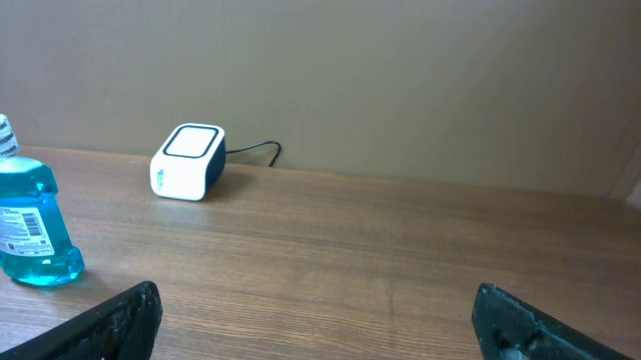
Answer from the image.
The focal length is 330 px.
To carry something from the white barcode scanner over to the blue mouthwash bottle located at (41, 259), which direction in the camera image does the arm travel, left or right?
Answer:
Left
If a crop box centered on the blue mouthwash bottle located at (41, 259) were slid until it was centered on the white barcode scanner, would it slide left or right?
Answer:
Right
If a depth map placed the blue mouthwash bottle located at (41, 259) at the distance where the white barcode scanner really is, would the mapped distance for the blue mouthwash bottle located at (41, 259) be too high or too low?
Answer:
Too high
For an observer way out past the white barcode scanner and the blue mouthwash bottle located at (41, 259), facing the camera, which would be the foreground object, the white barcode scanner or the blue mouthwash bottle located at (41, 259)?
Answer:
The white barcode scanner
Sweeping upward from the bottom border of the picture, would the white barcode scanner be reached before the blue mouthwash bottle located at (41, 259)?
Answer:
No
